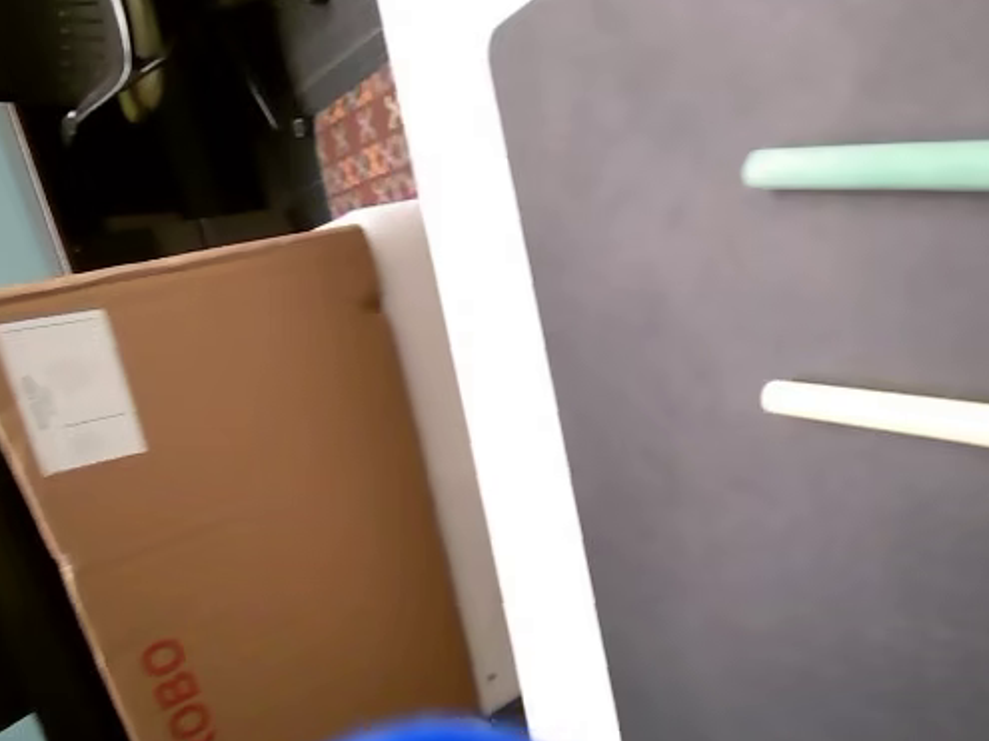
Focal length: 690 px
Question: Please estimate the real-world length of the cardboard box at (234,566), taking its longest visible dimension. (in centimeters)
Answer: About 32.6 centimeters

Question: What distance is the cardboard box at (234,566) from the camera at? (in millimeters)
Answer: About 419 millimeters

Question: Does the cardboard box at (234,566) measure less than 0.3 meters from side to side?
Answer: Yes

